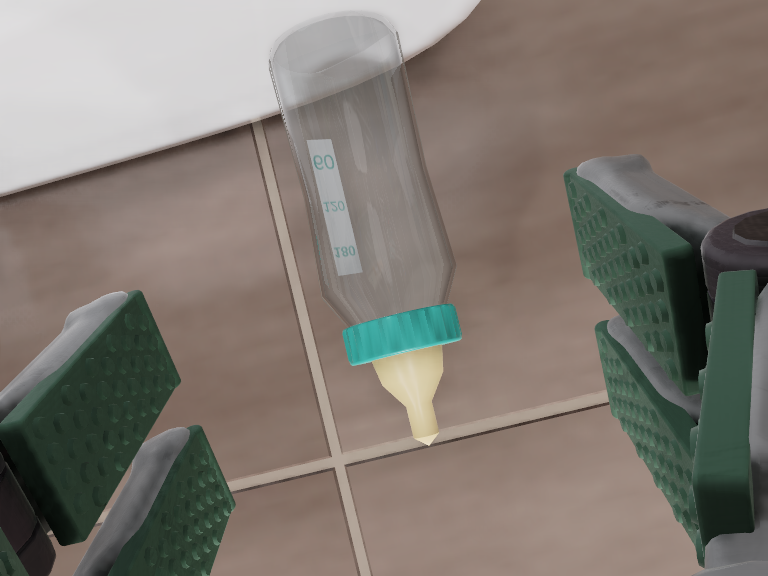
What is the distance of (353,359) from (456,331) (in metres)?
0.040

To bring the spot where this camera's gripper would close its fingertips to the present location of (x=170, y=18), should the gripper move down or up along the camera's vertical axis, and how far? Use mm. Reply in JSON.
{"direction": "up", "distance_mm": 108}

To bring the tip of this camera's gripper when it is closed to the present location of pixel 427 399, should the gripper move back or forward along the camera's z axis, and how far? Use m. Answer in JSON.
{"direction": "forward", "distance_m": 0.147}

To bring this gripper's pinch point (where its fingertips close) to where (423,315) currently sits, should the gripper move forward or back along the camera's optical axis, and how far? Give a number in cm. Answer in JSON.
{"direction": "forward", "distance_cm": 13.5}

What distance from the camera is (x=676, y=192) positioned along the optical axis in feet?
0.332

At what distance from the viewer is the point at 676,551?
318mm

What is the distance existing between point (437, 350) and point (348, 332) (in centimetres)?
3.4

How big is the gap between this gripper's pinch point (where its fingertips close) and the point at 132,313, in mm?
46

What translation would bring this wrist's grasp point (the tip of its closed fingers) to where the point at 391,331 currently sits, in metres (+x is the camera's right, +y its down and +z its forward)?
(0.003, -0.001, 0.133)

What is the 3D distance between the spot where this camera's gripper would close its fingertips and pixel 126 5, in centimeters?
17.1

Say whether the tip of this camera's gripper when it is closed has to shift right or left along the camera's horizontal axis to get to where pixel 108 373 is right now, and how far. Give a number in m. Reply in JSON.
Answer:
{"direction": "left", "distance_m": 0.044}

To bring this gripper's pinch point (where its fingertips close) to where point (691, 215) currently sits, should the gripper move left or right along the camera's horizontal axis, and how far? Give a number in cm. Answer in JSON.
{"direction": "right", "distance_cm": 3.8}

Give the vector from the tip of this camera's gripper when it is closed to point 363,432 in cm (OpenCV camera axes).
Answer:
(-0.9, 5.0, 20.9)

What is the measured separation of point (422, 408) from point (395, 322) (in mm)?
37

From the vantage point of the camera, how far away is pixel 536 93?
337 mm

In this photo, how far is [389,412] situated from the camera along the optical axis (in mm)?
336

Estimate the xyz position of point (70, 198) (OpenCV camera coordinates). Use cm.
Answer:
(-15.4, -4.4, 36.0)

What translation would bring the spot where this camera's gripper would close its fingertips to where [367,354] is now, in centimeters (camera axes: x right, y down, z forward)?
(-0.6, 0.7, 13.7)

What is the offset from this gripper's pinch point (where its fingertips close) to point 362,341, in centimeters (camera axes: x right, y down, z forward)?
(-0.8, 0.3, 13.8)

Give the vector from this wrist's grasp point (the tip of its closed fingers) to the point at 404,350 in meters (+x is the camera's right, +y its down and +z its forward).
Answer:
(0.007, 0.005, 0.132)
